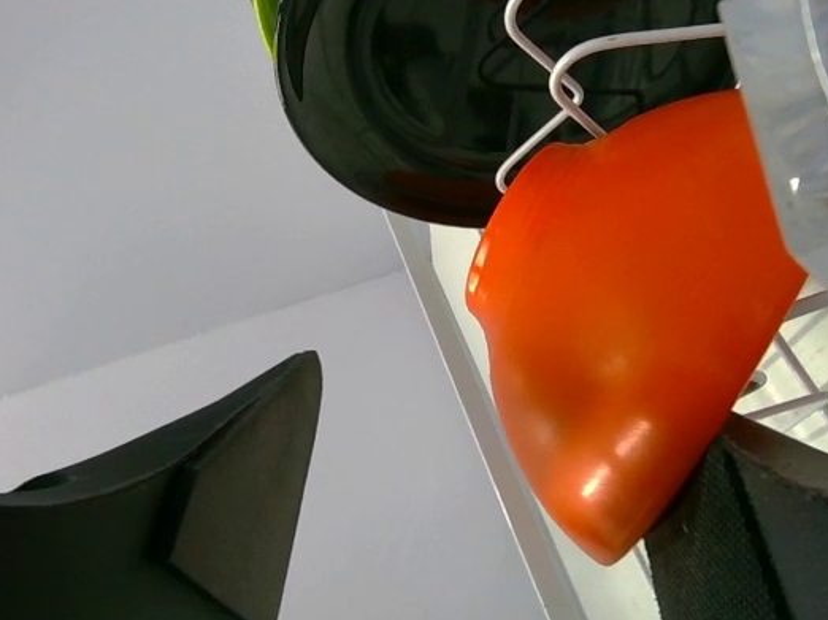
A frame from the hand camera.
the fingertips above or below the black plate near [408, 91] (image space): Below.
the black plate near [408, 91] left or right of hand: Left.
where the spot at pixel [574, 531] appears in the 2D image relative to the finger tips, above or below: Below.
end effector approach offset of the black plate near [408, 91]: 8cm.
